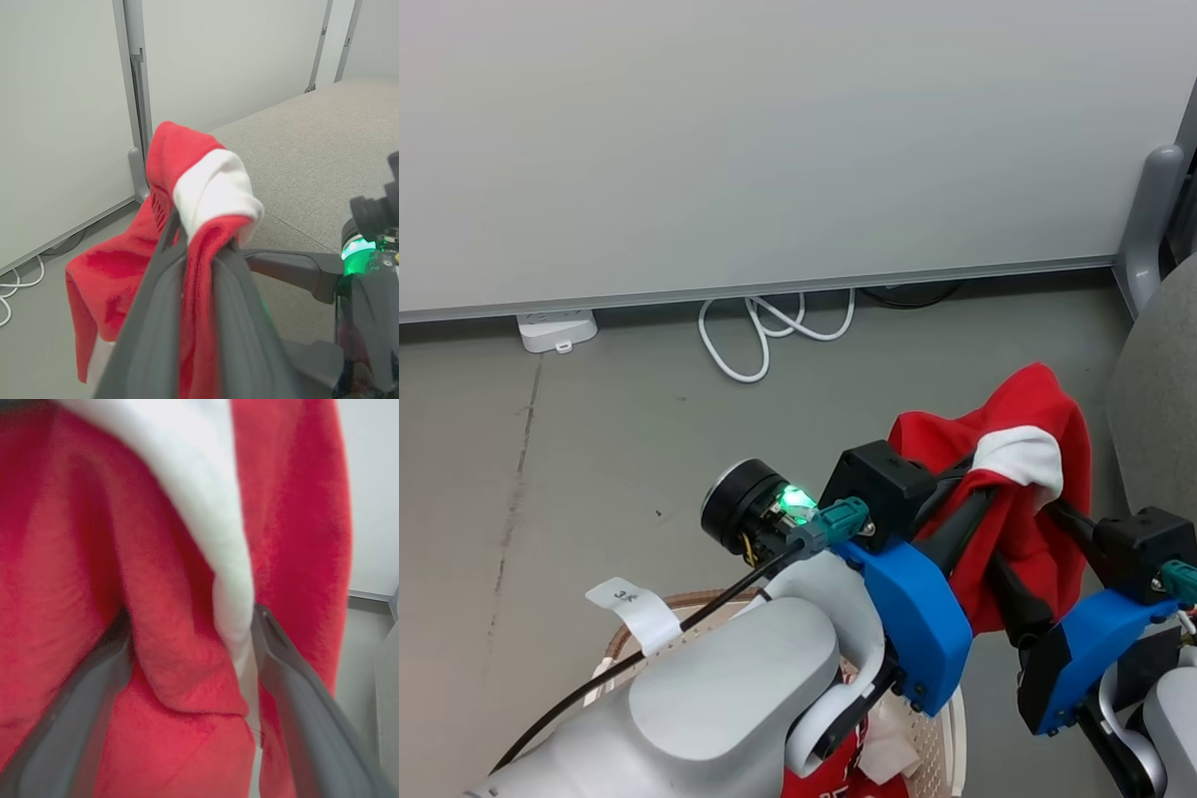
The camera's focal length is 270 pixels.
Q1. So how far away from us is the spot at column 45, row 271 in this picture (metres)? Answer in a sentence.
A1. I'd say 0.738 meters.

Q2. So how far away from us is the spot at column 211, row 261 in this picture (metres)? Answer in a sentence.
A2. I'd say 0.073 meters.

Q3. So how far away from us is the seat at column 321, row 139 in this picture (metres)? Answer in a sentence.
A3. I'd say 0.531 meters.

